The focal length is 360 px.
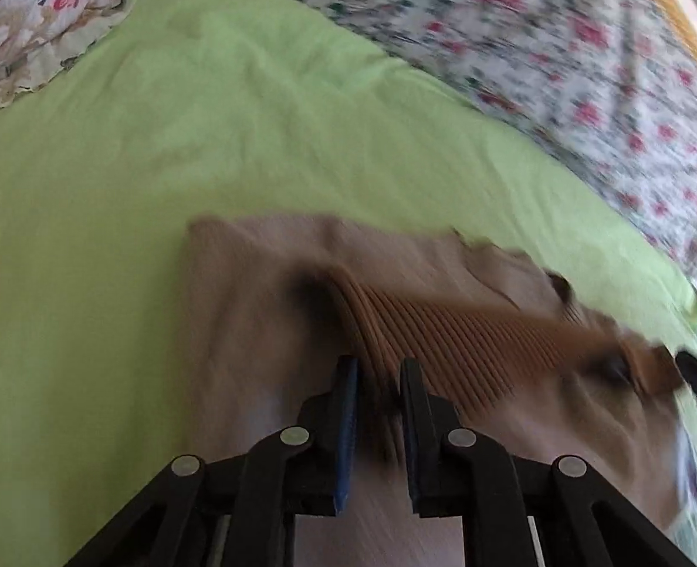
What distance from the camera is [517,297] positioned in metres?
0.275

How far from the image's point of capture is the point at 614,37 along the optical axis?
0.251m

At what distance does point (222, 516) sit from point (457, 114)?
390 millimetres

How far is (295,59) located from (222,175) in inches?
5.40

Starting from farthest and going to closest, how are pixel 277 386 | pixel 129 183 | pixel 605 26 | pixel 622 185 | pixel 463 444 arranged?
pixel 622 185 > pixel 605 26 > pixel 129 183 > pixel 277 386 > pixel 463 444

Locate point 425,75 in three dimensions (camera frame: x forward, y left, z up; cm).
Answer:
(32.7, -7.7, 21.8)

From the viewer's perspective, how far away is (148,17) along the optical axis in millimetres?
206

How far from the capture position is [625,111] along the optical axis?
328 mm

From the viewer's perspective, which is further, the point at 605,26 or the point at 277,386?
the point at 605,26

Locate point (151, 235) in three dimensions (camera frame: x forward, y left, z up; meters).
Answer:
(0.172, 0.106, 0.025)

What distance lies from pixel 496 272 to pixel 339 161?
0.510 ft

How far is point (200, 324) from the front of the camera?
12.3 cm

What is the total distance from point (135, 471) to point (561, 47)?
1.605ft

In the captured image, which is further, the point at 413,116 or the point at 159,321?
the point at 413,116

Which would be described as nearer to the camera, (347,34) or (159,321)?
(159,321)

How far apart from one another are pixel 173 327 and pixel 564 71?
436 mm

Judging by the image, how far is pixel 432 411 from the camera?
3.36 inches

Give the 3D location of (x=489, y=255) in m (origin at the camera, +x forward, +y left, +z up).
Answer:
(0.286, -0.118, 0.023)

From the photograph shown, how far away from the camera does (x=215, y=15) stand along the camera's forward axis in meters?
0.228

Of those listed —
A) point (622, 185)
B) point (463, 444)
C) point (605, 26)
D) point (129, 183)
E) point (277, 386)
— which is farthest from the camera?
point (622, 185)

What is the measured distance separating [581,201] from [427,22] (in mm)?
317

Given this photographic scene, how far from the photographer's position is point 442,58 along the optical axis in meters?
0.310

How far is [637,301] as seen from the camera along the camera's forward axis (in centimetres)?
44.8
